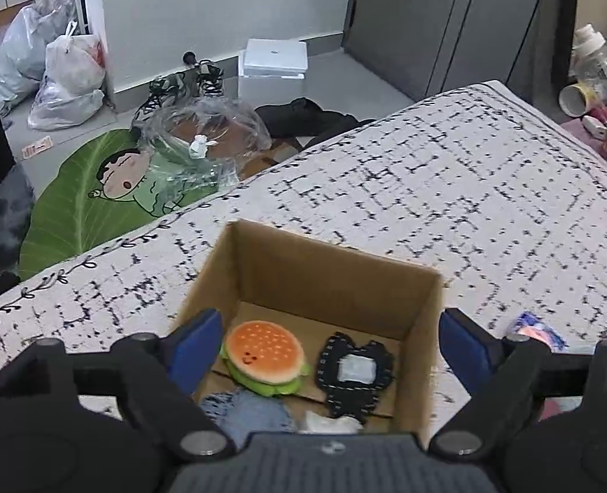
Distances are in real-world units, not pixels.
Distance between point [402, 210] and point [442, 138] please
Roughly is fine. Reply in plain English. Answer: That's roughly 14 centimeters.
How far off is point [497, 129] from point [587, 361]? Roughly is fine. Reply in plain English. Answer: Roughly 52 centimeters in a straight line.
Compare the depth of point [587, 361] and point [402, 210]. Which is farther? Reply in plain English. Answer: Point [402, 210] is further away.
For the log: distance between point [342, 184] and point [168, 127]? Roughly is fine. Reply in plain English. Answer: I get 78 centimeters.
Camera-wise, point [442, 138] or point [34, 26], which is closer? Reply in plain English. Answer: That would be point [442, 138].
